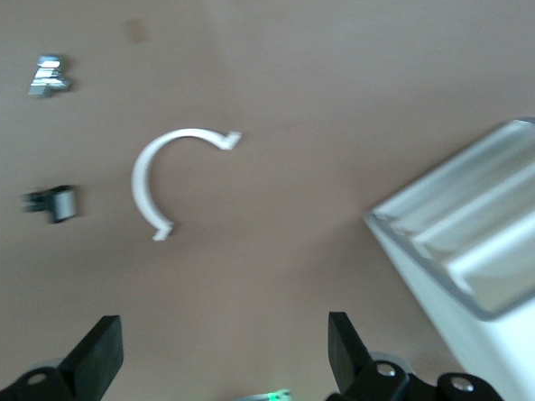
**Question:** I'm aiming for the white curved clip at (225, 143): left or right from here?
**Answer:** left

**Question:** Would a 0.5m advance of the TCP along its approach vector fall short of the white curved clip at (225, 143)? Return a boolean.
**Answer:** false

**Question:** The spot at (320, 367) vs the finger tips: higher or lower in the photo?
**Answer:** lower

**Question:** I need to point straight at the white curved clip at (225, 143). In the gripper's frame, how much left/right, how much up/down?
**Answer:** left 0.024m; up 0.096m

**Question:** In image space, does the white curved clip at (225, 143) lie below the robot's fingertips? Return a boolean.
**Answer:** false

